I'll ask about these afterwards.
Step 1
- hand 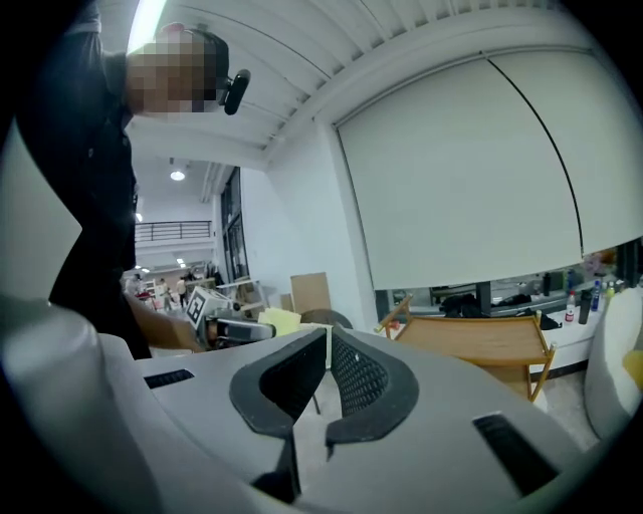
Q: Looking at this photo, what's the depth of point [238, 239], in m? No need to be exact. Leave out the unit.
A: 3.9
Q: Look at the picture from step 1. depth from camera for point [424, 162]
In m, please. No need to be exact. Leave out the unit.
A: 0.9
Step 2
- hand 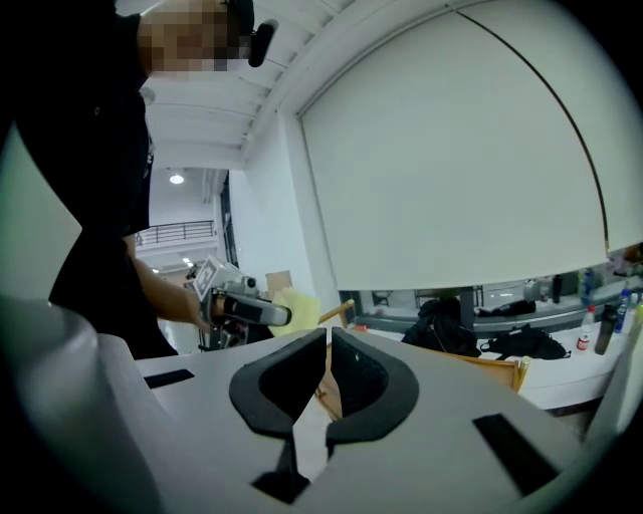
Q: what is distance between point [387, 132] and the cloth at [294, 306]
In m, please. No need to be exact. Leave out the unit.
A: 1.1
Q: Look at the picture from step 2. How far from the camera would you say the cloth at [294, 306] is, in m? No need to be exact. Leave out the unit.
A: 0.2
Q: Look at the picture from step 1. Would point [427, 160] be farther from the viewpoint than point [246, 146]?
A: No
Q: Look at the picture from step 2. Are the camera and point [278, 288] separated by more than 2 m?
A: No
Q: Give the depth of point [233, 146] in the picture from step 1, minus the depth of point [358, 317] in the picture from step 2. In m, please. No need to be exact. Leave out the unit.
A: 0.3
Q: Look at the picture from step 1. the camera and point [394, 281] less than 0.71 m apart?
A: No
